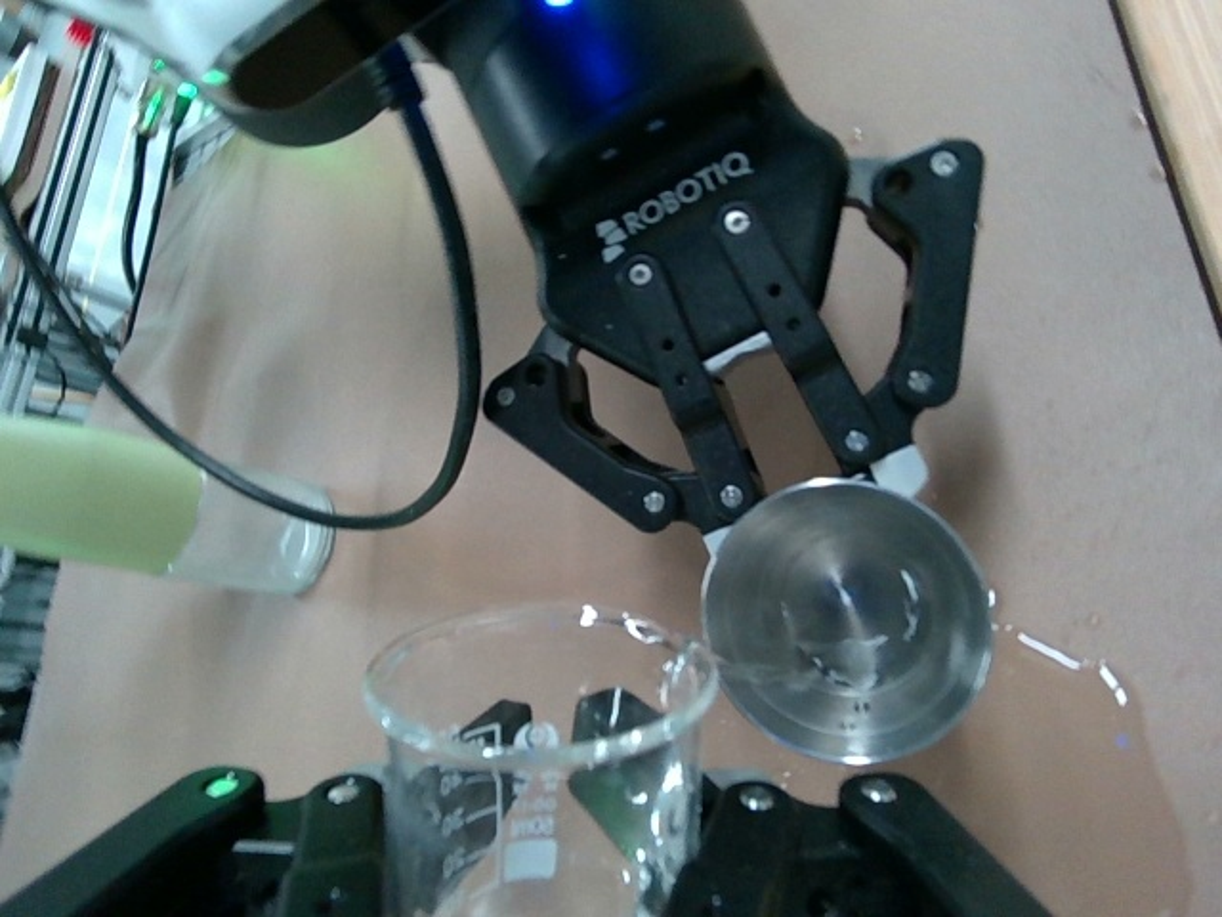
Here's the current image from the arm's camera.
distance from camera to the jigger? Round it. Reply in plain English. Estimated at 14 centimeters.
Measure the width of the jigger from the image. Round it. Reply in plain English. roughly 5 centimeters
